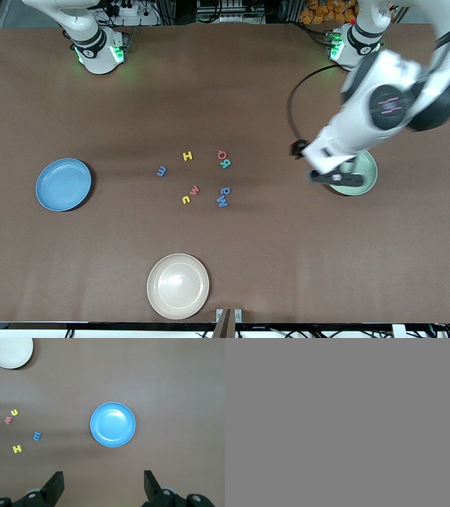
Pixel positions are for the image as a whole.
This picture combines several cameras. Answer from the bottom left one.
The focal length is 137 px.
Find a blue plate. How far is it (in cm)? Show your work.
Pixel: (112, 424)
Edges: (89, 424), (135, 424)
Size in pixels = 135 - 89 = 46 px
True size ~ 19.8 cm
Depth = focal length * true size / size in pixels = 137 * 19.8 / 46 = 59.0 cm
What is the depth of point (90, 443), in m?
0.622
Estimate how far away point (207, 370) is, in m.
0.593
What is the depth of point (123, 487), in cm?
64.4
